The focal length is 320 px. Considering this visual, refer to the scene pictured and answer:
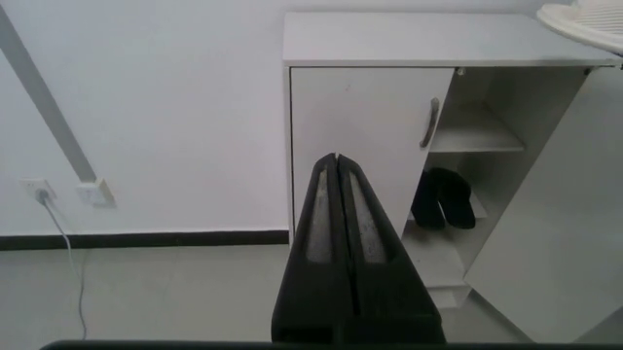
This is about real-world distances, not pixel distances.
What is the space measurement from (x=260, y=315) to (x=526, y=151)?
34.01 inches

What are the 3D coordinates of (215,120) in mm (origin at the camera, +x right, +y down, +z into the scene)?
(-254, -162, 855)

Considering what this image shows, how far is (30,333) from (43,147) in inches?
22.64

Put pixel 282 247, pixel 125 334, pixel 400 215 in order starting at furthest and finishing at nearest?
pixel 282 247 → pixel 125 334 → pixel 400 215

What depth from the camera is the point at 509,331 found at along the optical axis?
0.998m

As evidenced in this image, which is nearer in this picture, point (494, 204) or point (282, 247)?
point (494, 204)

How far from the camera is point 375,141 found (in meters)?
0.567

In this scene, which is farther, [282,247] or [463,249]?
[282,247]

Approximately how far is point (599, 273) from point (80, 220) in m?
1.436

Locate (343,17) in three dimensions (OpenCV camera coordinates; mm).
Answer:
(68, -331, 646)

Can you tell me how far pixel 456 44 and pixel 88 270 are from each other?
1299 millimetres

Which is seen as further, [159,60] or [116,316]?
[116,316]

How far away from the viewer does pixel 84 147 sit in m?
0.890

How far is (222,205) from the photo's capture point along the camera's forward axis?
3.510 feet

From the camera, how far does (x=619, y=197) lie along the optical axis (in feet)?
1.819

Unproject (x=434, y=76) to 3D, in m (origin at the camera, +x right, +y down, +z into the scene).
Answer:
(0.195, -0.163, 0.496)

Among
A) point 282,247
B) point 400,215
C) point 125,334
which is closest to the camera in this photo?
point 400,215

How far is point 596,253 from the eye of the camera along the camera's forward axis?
615mm

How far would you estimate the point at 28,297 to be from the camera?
41.14 inches

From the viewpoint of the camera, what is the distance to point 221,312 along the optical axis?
101.3cm

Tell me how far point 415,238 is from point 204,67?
2.668 ft

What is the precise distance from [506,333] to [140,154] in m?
1.242

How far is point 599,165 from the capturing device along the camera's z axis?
0.563 m
